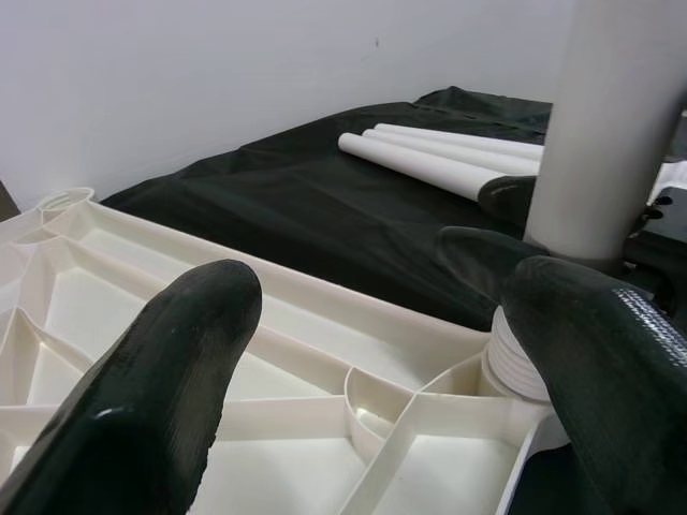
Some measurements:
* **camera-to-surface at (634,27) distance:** 12.6 cm.
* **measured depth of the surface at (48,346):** 29.3 cm.
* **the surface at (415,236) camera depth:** 38.2 cm.
